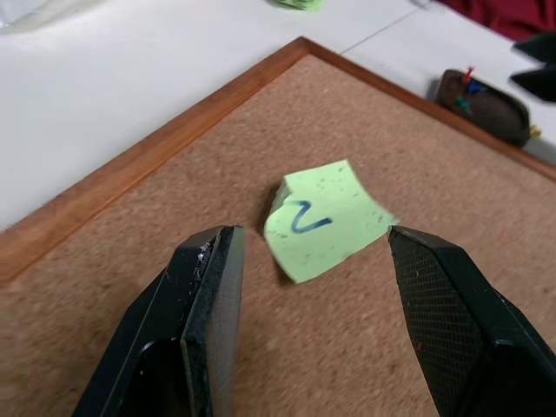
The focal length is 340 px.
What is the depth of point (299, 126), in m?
0.22
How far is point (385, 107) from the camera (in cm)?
26.5
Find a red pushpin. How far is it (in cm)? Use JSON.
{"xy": [466, 80], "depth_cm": 31.8}
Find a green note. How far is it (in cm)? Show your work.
Pixel: (323, 219)
Endpoints: (292, 174), (347, 257)
Span in the image = sqrt((347 - 292)^2 + (257 - 174)^2) = 100 px
Actual span ≈ 5.3 cm
Distance from the camera = focal length * actual span / span in the image = 340 * 5.3 / 100 = 18.0 cm
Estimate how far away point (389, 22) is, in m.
0.41
